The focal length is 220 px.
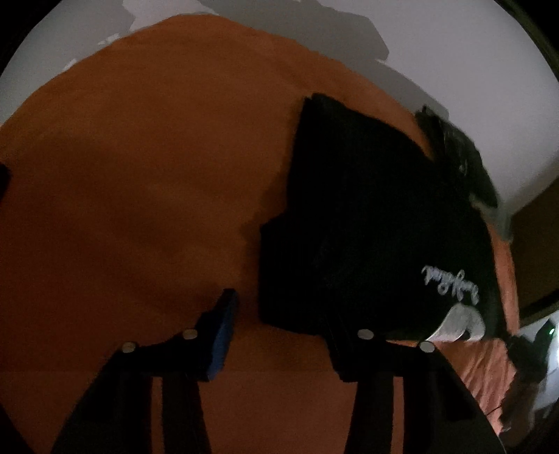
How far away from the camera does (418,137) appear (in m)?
0.39

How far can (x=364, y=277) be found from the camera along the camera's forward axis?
144mm

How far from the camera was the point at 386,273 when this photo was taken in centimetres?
14.8

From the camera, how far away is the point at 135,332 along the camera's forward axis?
0.11 metres

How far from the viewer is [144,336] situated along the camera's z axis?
0.11m

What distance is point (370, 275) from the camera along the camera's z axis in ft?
0.48

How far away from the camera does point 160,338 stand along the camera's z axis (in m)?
0.11

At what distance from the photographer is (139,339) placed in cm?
10.6

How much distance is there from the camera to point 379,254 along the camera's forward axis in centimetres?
15.0
